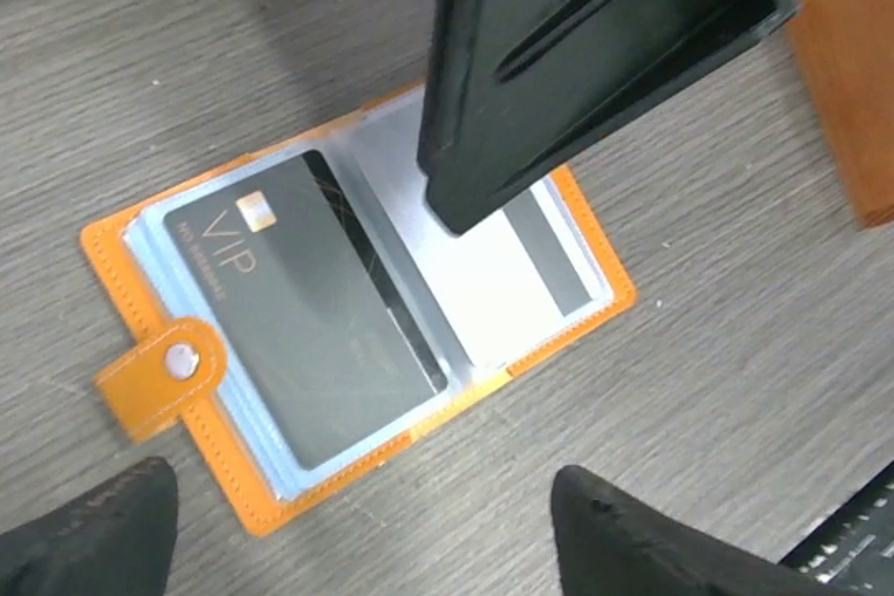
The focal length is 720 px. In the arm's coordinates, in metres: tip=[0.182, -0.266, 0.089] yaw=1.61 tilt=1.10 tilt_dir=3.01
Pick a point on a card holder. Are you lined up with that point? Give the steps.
Card holder: pixel (331, 323)
Spot straight below the gripper: (297, 497)
Error right in the picture ≈ 0.008 m
Error up in the picture ≈ 0.052 m
Picture right, in the arm's axes = (cos(yaw), sin(yaw)) = (cos(1.61), sin(1.61)) = (-0.039, 0.999)
Picture up, in the arm's axes = (-sin(yaw), cos(yaw)) = (-0.999, -0.039)
Move = error right * picture right + error up * picture up = 0.008 * (-0.039, 0.999) + 0.052 * (-0.999, -0.039) = (-0.052, 0.006) m
New position = tip + move = (0.182, -0.266) + (-0.052, 0.006) = (0.130, -0.260) m
Length of the move = sqrt((-0.052)^2 + 0.006^2) = 0.052 m
Lined up (within 0.02 m)? 0.052 >= 0.02, so no
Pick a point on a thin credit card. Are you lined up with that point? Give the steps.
Thin credit card: pixel (269, 237)
Spot straight below the gripper: (297, 497)
Error right in the picture ≈ -0.012 m
Error up in the picture ≈ 0.077 m
Picture right, in the arm's axes = (cos(yaw), sin(yaw)) = (cos(1.61), sin(1.61)) = (-0.039, 0.999)
Picture up, in the arm's axes = (-sin(yaw), cos(yaw)) = (-0.999, -0.039)
Move = error right * picture right + error up * picture up = -0.012 * (-0.039, 0.999) + 0.077 * (-0.999, -0.039) = (-0.076, -0.015) m
New position = tip + move = (0.182, -0.266) + (-0.076, -0.015) = (0.106, -0.281) m
Length of the move = sqrt((-0.076)^2 + (-0.015)^2) = 0.077 m
Lined up (within 0.02 m)? 0.077 >= 0.02, so no
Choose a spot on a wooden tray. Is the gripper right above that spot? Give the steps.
Wooden tray: pixel (883, 83)
Spot straight below the gripper: (297, 497)
Error right in the picture ≈ 0.218 m
Error up in the picture ≈ 0.160 m
Picture right, in the arm's axes = (cos(yaw), sin(yaw)) = (cos(1.61), sin(1.61)) = (-0.039, 0.999)
Picture up, in the arm's axes = (-sin(yaw), cos(yaw)) = (-0.999, -0.039)
Move = error right * picture right + error up * picture up = 0.218 * (-0.039, 0.999) + 0.160 * (-0.999, -0.039) = (-0.168, 0.212) m
New position = tip + move = (0.182, -0.266) + (-0.168, 0.212) = (0.014, -0.054) m
Length of the move = sqrt((-0.168)^2 + 0.212^2) = 0.270 m
Lined up (within 0.02 m)? 0.270 >= 0.02, so no
